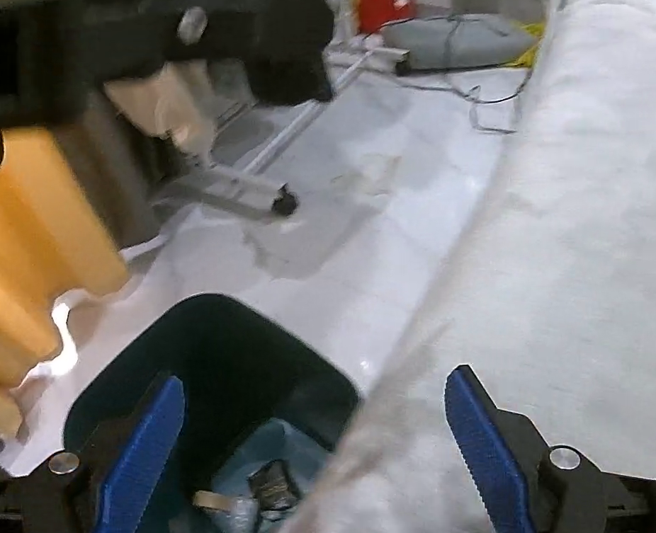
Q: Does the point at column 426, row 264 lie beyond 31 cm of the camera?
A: yep
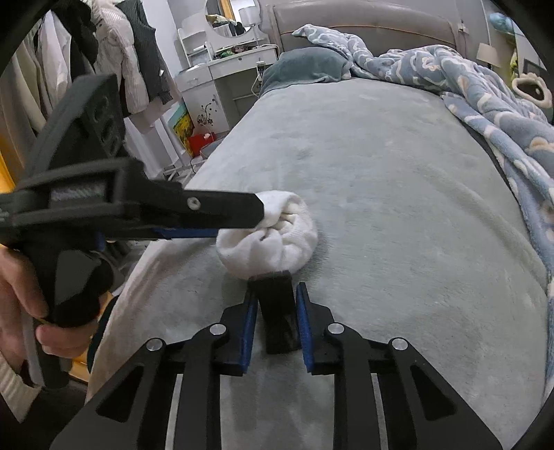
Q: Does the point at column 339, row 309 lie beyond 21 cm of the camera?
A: nope
